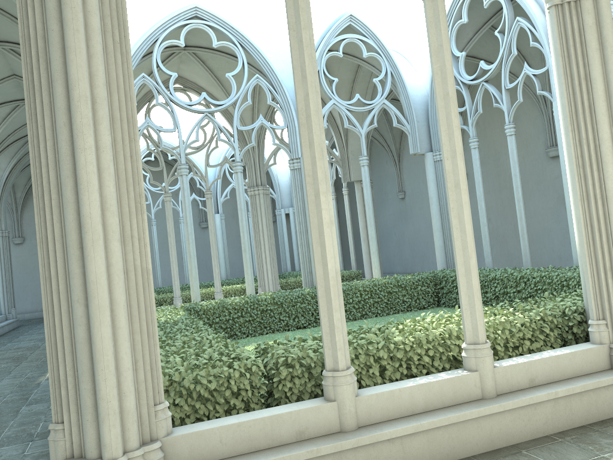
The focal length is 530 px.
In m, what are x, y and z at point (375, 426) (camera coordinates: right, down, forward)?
(0.52, 1.49, 4.03)

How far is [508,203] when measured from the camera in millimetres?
17956

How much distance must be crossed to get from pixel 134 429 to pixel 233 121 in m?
10.0

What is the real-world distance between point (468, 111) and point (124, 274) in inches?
441

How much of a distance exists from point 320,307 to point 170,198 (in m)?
13.3

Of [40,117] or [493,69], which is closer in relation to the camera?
[40,117]

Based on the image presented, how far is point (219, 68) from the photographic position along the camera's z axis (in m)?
15.8

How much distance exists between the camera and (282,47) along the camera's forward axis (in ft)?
49.3

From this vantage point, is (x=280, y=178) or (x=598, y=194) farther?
(x=280, y=178)

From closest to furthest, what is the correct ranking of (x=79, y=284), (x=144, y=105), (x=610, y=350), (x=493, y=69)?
(x=79, y=284)
(x=610, y=350)
(x=493, y=69)
(x=144, y=105)

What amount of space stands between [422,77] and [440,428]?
41.6 feet

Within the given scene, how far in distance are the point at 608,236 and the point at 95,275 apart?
14.6 ft

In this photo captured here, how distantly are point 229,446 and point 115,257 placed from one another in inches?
60.3

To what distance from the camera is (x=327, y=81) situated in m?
17.1

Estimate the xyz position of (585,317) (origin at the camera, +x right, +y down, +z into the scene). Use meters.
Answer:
(3.01, 0.94, 5.72)

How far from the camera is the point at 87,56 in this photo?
348 cm

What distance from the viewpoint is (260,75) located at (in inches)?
540

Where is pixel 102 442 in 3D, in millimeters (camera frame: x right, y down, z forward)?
(-1259, 1310, 3269)

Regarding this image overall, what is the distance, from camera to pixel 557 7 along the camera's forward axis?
509 centimetres

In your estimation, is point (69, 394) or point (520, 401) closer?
point (69, 394)

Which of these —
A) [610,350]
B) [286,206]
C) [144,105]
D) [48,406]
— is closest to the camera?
[610,350]

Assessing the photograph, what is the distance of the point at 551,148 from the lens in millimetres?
15681

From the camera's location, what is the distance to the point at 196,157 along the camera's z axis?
2642 centimetres
